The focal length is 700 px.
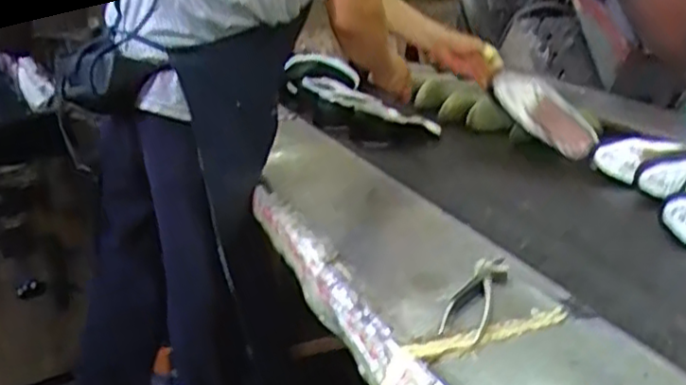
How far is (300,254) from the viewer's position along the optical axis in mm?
922

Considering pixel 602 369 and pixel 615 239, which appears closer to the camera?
pixel 602 369

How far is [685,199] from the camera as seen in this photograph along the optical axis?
1029 millimetres

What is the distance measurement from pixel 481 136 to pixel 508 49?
2.271 feet

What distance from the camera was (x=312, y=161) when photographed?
4.147 ft

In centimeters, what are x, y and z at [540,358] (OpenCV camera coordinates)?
(19.7, 16.5, 69.2)

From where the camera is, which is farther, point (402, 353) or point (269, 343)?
point (269, 343)

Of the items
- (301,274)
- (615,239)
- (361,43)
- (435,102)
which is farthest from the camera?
(435,102)

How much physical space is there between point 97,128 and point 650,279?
35.22 inches

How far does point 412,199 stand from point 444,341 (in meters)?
0.390

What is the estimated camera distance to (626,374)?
2.167 feet

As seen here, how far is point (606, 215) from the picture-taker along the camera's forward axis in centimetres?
119.5

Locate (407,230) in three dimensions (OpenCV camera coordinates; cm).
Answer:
(9.0, 5.3, 97.9)

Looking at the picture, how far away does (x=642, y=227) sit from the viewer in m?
1.124

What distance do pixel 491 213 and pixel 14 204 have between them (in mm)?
846

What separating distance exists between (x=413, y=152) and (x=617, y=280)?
58.4 cm

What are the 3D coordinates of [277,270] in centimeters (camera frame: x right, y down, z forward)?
(-13.3, 15.8, 141.9)

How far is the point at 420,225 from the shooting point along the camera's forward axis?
3.209 ft

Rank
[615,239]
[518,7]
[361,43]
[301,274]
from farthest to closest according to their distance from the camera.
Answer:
[518,7] > [361,43] > [615,239] > [301,274]

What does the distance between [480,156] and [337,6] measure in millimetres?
540

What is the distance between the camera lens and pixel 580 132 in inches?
54.23

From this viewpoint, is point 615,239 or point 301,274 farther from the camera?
point 615,239

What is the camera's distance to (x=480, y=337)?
28.61 inches
